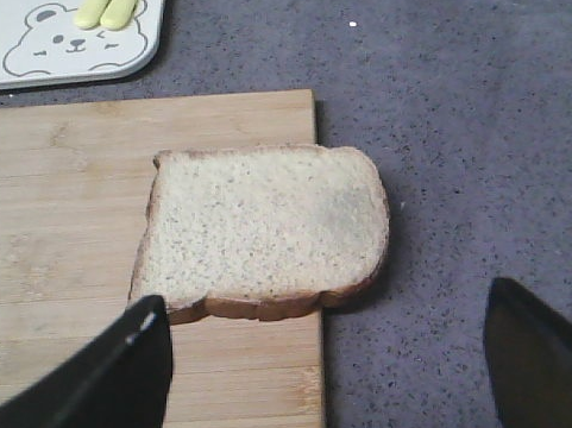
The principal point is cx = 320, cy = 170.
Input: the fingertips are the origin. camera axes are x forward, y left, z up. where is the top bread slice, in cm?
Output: (20.8, 3.5, -0.2)
